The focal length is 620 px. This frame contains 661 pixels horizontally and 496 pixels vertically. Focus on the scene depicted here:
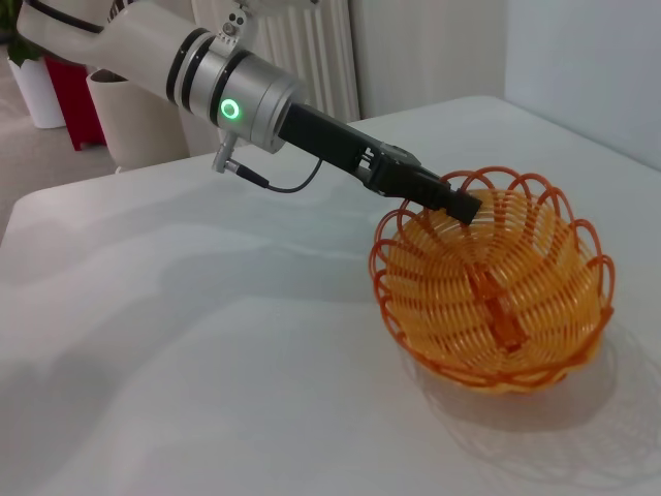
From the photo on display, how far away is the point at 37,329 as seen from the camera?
46.9cm

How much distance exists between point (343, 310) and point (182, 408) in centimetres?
12.9

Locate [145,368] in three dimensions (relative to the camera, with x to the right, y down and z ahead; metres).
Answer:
(-0.126, 0.078, 0.413)

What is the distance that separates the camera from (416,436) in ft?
1.10

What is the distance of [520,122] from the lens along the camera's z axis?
2.380ft

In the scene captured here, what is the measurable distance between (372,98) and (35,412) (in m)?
1.56

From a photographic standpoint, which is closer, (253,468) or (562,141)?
(253,468)

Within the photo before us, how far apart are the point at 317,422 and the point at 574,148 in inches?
17.16

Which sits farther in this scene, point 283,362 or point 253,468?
point 283,362

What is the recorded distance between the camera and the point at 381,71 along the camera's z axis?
5.590 feet

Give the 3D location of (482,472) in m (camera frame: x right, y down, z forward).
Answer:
(0.072, 0.110, 0.310)

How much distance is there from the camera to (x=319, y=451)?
0.34 meters

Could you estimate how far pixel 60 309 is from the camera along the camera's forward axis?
48.9 cm

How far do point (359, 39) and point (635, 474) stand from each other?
1652 millimetres

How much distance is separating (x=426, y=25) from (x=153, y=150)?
893 millimetres

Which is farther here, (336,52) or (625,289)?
(336,52)

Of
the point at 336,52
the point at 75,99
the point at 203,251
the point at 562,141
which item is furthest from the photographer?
the point at 75,99

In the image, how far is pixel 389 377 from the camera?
14.86 inches

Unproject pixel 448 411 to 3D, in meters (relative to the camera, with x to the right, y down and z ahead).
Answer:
(0.062, 0.090, 0.347)

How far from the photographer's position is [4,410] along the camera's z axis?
393 millimetres

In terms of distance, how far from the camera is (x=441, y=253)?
1.332 feet

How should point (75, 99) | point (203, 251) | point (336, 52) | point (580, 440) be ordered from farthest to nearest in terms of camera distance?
1. point (75, 99)
2. point (336, 52)
3. point (203, 251)
4. point (580, 440)

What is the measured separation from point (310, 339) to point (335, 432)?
86 mm
